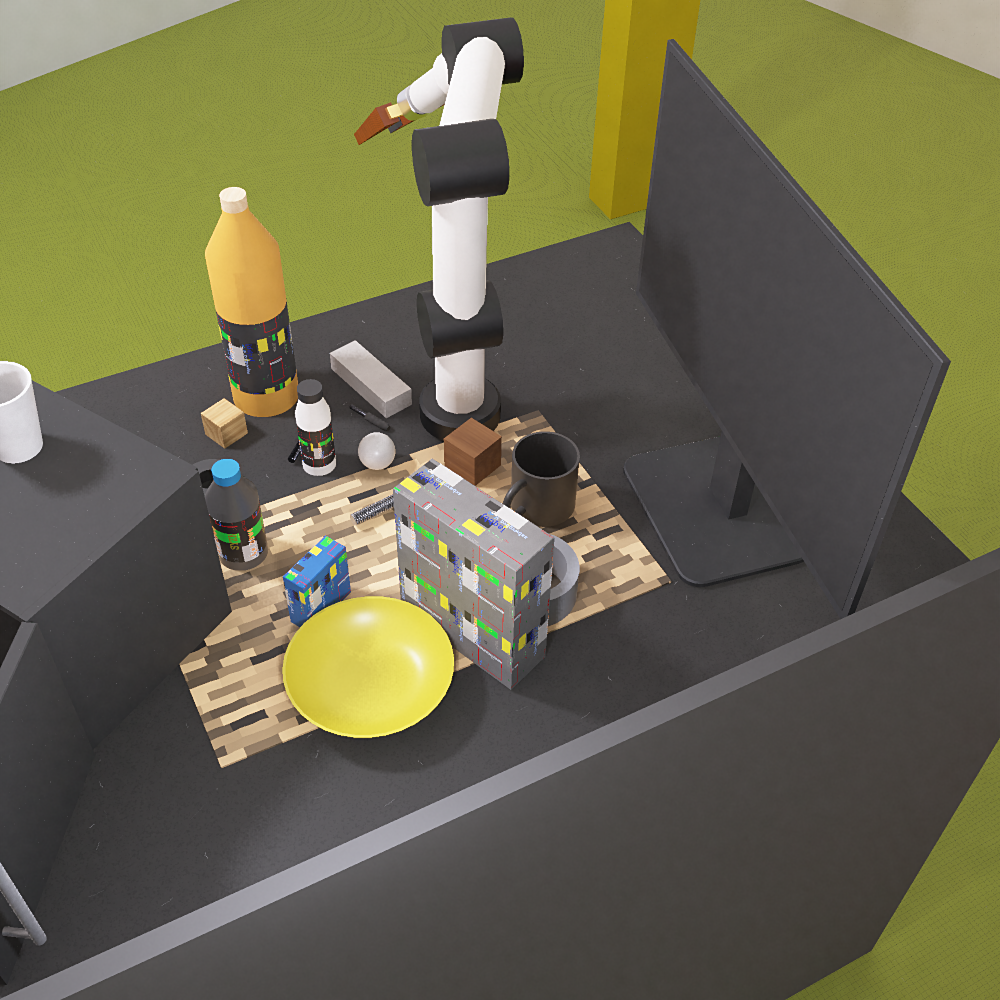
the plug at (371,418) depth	5.2 feet.
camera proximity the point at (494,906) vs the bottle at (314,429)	The point at (494,906).
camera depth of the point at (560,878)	3.8 feet.
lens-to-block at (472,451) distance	4.9 feet.
